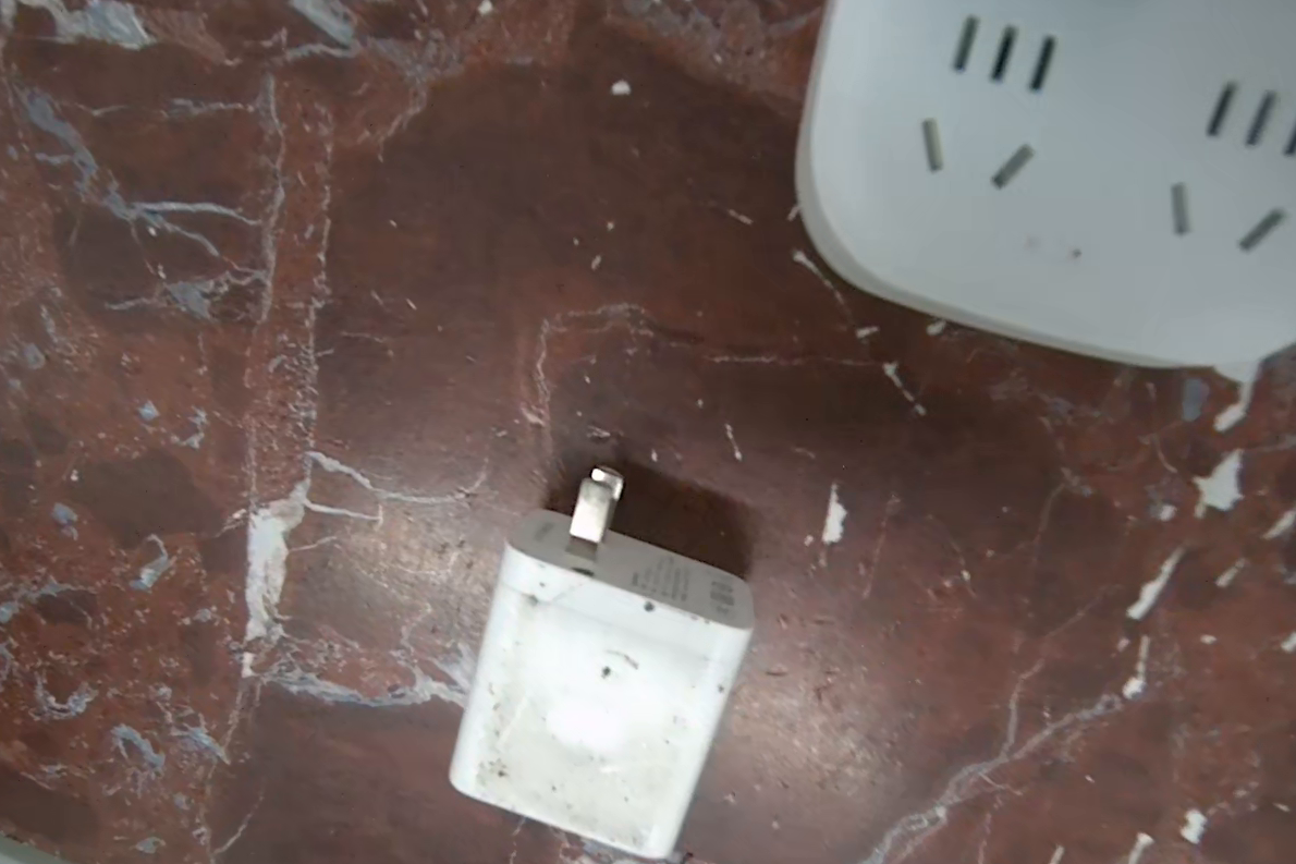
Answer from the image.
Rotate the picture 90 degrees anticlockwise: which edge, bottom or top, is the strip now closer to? Top.
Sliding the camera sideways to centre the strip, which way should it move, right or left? Right.
